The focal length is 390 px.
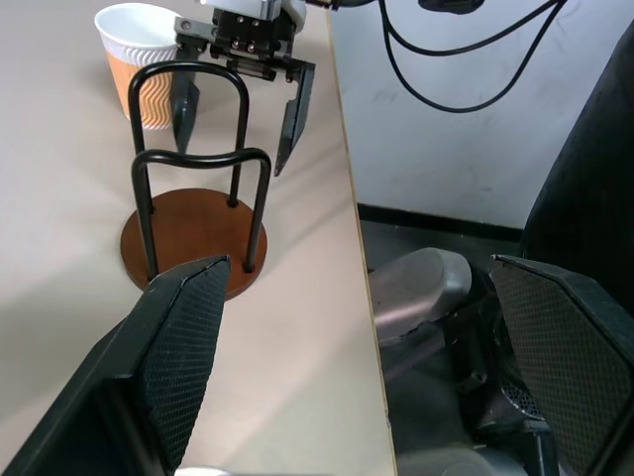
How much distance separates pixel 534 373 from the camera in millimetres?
84

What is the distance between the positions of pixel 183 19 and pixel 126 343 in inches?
10.42

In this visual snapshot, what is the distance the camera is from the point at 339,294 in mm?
297

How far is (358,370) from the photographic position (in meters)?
0.265

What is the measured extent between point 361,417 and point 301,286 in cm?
10.0

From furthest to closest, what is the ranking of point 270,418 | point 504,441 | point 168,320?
point 504,441 > point 270,418 > point 168,320

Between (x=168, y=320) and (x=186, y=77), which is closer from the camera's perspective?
(x=168, y=320)

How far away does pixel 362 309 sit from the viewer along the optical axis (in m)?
0.293

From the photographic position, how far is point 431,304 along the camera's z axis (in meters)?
0.471

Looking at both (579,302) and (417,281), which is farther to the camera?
(417,281)

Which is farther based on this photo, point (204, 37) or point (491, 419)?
point (491, 419)

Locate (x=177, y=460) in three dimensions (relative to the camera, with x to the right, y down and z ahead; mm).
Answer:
(-26, 41, 72)

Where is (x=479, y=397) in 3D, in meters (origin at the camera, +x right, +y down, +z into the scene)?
(0.160, 0.155, 0.382)

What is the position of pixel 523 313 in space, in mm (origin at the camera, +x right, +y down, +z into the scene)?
(47, 17, 89)

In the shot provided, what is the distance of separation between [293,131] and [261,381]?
0.168 m

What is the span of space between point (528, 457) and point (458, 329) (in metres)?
0.136

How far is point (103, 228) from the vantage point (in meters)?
0.283

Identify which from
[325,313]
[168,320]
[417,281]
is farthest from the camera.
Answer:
[417,281]

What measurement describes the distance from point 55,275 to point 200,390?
22.9 centimetres

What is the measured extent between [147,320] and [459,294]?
1.456ft

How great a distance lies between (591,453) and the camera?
0.217 feet

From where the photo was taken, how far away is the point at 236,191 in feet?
1.003

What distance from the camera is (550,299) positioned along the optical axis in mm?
79
